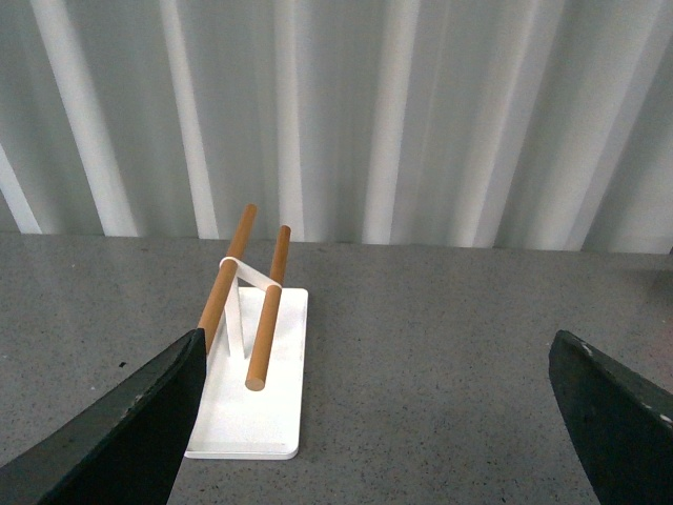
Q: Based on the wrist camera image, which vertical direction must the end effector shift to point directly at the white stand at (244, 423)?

down

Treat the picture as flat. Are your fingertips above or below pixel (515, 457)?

above

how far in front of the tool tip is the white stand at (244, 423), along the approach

~18.7 centimeters

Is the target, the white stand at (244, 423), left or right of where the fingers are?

left

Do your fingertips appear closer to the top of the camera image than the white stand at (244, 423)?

yes

